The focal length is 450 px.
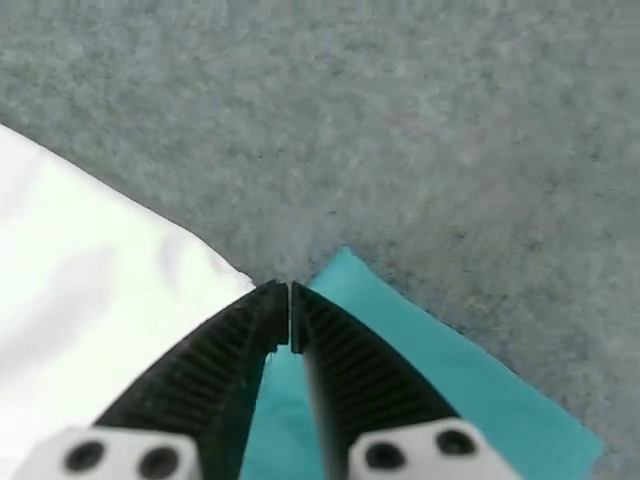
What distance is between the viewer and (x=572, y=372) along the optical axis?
257mm

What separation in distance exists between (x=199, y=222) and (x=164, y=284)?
31mm

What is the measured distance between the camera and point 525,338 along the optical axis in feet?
0.81

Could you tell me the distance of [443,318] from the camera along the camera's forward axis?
23.4 centimetres

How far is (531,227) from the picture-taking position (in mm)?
240

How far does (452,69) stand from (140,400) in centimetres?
20.0

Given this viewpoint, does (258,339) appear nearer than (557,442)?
Yes

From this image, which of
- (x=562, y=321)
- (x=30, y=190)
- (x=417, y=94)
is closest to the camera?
(x=30, y=190)

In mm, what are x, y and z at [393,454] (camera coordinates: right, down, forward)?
(13, 37, 76)

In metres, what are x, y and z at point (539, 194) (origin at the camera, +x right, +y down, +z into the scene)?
(0.117, -0.021, 0.239)

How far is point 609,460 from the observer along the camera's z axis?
272mm

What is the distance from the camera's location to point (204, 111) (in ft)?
0.64

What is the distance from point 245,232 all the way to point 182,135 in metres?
0.05

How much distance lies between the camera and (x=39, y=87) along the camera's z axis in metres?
0.18

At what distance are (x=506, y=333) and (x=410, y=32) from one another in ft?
0.53

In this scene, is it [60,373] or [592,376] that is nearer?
[60,373]

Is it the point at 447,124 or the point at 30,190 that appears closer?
the point at 30,190

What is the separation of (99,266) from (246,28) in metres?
0.12

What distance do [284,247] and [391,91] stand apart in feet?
0.29

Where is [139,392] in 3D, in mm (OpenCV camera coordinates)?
(-34, 31, 88)

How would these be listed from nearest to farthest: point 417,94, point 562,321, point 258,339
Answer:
1. point 258,339
2. point 417,94
3. point 562,321

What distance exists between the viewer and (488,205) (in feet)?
0.76

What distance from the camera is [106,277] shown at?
0.636ft
